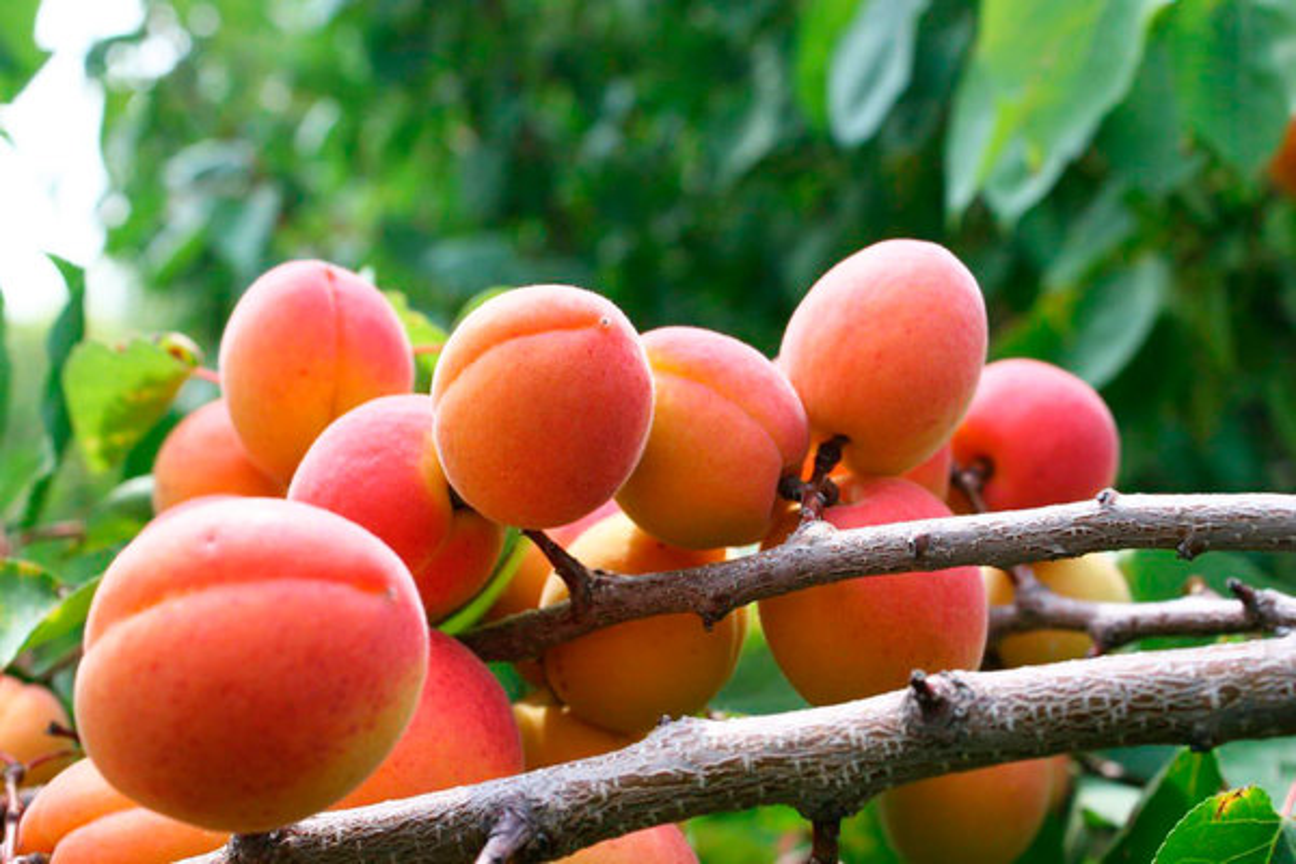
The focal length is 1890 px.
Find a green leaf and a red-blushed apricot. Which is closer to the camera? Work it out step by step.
Green leaf: at (119, 396), depth ≈ 41.9 cm
Red-blushed apricot: at (249, 664), depth ≈ 24.9 cm
Comparison: 24.9 < 41.9
Answer: red-blushed apricot
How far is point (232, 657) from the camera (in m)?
0.249
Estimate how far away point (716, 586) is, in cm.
30.2
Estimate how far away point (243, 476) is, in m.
0.375
